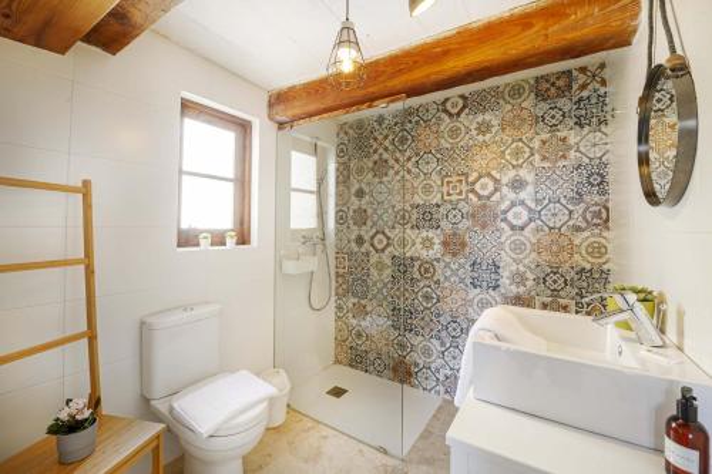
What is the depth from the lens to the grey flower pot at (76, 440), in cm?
107.7
